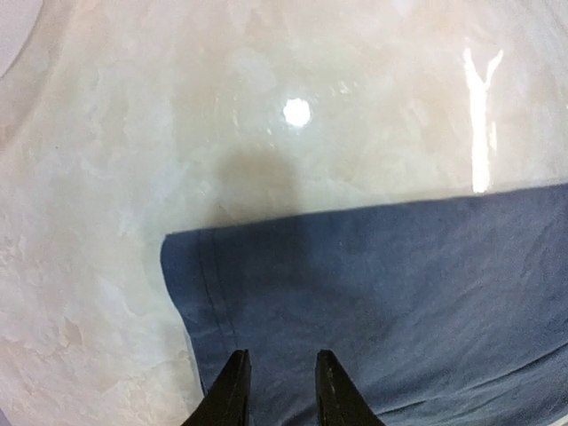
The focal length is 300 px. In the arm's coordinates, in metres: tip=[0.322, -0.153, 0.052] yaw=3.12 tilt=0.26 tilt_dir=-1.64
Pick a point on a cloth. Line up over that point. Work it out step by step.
Cloth: at (437, 299)
Going straight down, the gripper lands at: (281, 298)
Gap right in the image: about 0.085 m
Gap up in the image: about -0.006 m
Image right, in the arm's axes = (cos(yaw), sin(yaw)) = (cos(3.12), sin(3.12)) = (-1.000, 0.022)
Image up, in the arm's axes = (-sin(yaw), cos(yaw)) = (-0.022, -1.000)
Move = gap right * image right + gap up * image up = 0.085 * (-1.000, 0.022) + (-0.006) * (-0.022, -1.000) = (-0.085, 0.008) m
Goal = tip + move = (0.322, -0.153) + (-0.085, 0.008) = (0.237, -0.145) m
Length of the move = sqrt((-0.085)^2 + 0.008^2) = 0.085 m
Lined up already (within 0.02 m)? 0.085 >= 0.02, so no
